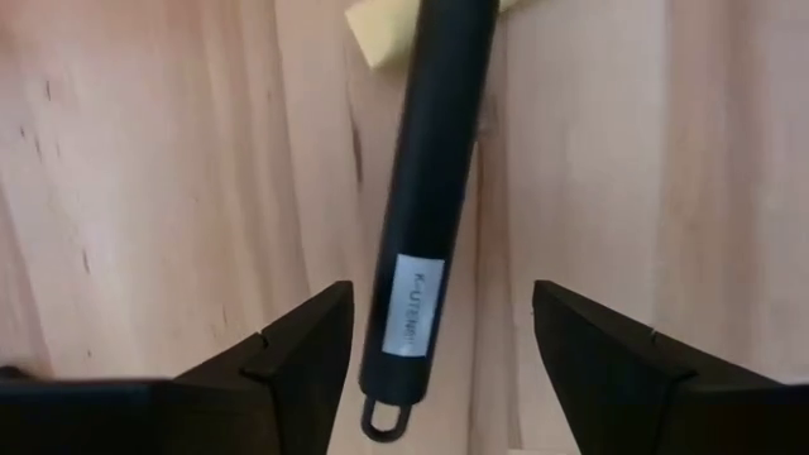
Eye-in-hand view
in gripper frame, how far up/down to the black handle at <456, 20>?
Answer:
For the arm to point straight at the black handle at <456, 20>, its up/down shift in gripper coordinates is 6.9 centimetres up.
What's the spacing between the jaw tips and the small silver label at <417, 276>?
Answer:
The fingertips are 1.2 centimetres from the small silver label at <417, 276>.
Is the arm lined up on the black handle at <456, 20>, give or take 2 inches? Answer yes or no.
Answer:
no
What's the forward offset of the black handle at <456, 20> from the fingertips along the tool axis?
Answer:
Still 1.3 centimetres.
